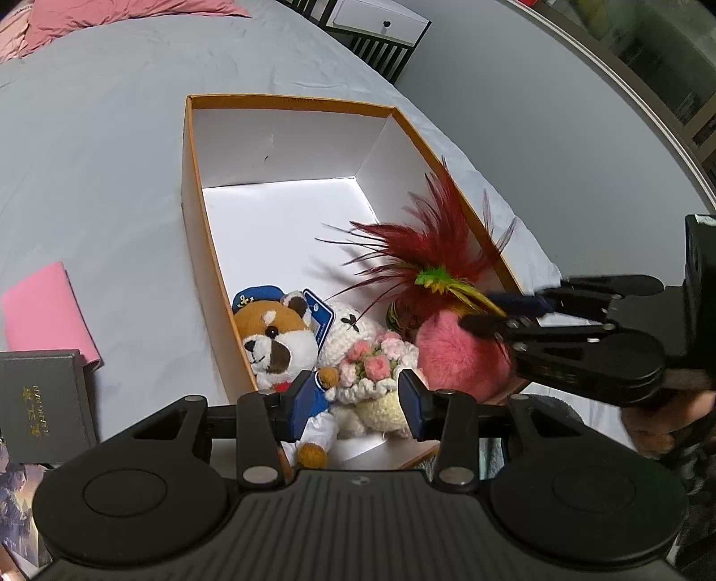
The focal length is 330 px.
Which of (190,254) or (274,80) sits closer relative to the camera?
(190,254)

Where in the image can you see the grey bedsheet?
[90,157]

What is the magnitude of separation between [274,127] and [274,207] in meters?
0.080

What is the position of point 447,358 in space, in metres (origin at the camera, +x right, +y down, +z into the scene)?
(0.054, 0.037, 0.218)

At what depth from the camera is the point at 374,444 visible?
0.784ft

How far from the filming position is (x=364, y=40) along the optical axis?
84.9 centimetres

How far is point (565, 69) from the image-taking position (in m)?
0.704

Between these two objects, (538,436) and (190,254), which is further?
(190,254)

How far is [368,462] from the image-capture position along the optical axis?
0.220 meters

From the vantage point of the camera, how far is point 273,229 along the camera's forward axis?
0.291 m

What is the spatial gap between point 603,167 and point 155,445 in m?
1.178

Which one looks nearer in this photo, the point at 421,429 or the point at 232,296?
the point at 421,429

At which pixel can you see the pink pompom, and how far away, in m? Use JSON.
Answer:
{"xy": [461, 353], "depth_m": 0.217}

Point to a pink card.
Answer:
[40,309]

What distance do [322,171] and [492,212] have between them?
29.7 centimetres

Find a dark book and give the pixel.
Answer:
[40, 398]

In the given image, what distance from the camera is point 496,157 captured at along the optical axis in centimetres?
101.7

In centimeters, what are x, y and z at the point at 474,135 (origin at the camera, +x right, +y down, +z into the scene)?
(37.5, -58.7, 102.4)

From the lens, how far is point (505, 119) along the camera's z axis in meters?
0.924

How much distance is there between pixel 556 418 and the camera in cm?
7.7

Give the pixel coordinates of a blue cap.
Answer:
[258,296]

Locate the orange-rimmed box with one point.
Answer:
[197, 215]

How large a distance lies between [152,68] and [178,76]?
61 millimetres
